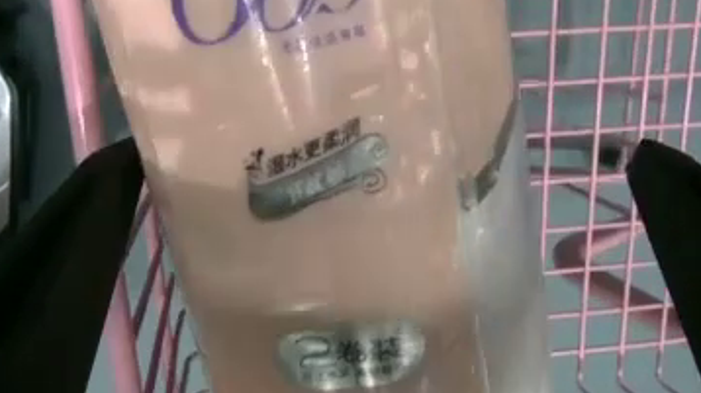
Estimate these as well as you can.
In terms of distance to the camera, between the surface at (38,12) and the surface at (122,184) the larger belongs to the surface at (38,12).
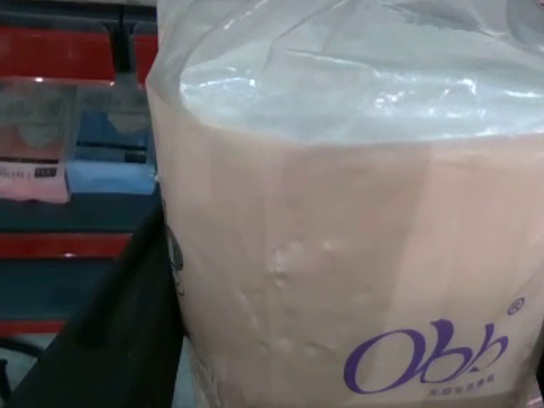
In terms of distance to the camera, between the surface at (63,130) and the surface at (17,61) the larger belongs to the surface at (63,130).
